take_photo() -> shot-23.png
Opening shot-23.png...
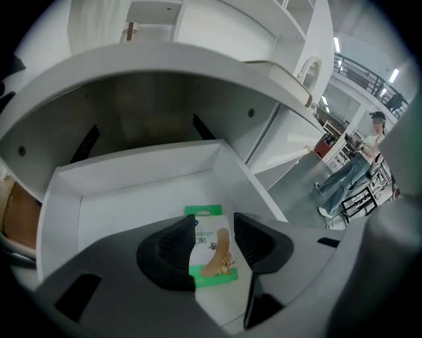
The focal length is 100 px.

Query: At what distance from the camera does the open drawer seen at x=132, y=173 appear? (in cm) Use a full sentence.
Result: The open drawer seen at x=132, y=173 is at a depth of 14.0 cm.
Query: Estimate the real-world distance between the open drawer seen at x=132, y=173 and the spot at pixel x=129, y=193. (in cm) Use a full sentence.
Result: The distance separating the open drawer seen at x=132, y=173 and the spot at pixel x=129, y=193 is roughly 4.4 cm.
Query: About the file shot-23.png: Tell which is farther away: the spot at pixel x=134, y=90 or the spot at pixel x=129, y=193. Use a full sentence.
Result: Given the spot at pixel x=134, y=90 and the spot at pixel x=129, y=193, the farther one from the lens is the spot at pixel x=134, y=90.
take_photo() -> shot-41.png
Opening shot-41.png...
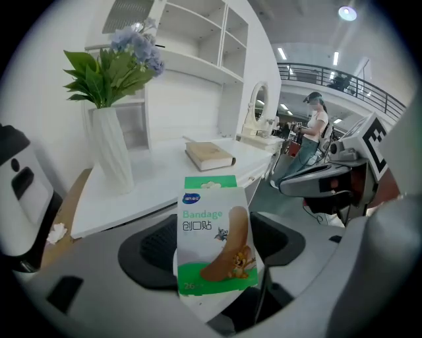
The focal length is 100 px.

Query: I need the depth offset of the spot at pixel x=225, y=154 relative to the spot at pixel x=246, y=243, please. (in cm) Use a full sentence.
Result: How much farther the spot at pixel x=225, y=154 is than the spot at pixel x=246, y=243 from the camera: 33.8 cm.
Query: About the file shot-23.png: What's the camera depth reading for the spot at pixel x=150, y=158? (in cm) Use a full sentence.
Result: The spot at pixel x=150, y=158 has a depth from the camera of 13.8 cm.
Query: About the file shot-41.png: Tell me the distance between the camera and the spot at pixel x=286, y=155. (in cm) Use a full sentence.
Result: The picture puts the spot at pixel x=286, y=155 at a depth of 324.0 cm.
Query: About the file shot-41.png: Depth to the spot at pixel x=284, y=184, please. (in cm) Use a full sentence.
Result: Seen from the camera, the spot at pixel x=284, y=184 lies at a depth of 12.7 cm.
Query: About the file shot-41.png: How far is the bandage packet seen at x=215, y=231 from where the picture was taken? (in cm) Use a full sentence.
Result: The camera is separated from the bandage packet seen at x=215, y=231 by 7.8 cm.
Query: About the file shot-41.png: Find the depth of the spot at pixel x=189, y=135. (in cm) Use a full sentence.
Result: The depth at the spot at pixel x=189, y=135 is 78.6 cm.
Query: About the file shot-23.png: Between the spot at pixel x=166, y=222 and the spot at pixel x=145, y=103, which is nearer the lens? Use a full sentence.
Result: Looking at the spot at pixel x=145, y=103 and the spot at pixel x=166, y=222, the camera sits closer to the spot at pixel x=166, y=222.
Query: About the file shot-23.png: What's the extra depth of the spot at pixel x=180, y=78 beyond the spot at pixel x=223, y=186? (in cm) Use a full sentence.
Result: The range offset of the spot at pixel x=180, y=78 beyond the spot at pixel x=223, y=186 is 10.8 cm.
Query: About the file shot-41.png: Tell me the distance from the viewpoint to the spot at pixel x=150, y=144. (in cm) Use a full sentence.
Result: Seen from the camera, the spot at pixel x=150, y=144 lies at a depth of 45.4 cm.
